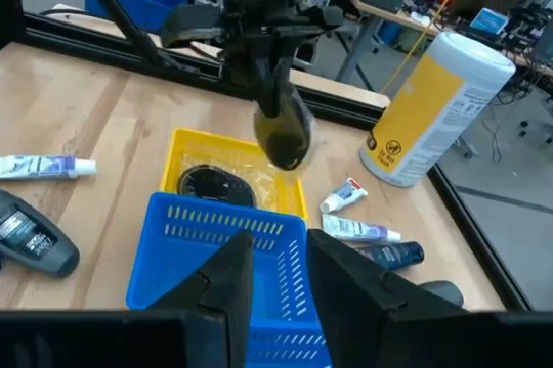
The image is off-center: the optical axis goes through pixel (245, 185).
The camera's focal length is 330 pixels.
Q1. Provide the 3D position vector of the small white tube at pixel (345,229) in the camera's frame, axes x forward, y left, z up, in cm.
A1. (41.5, -12.4, -5.4)

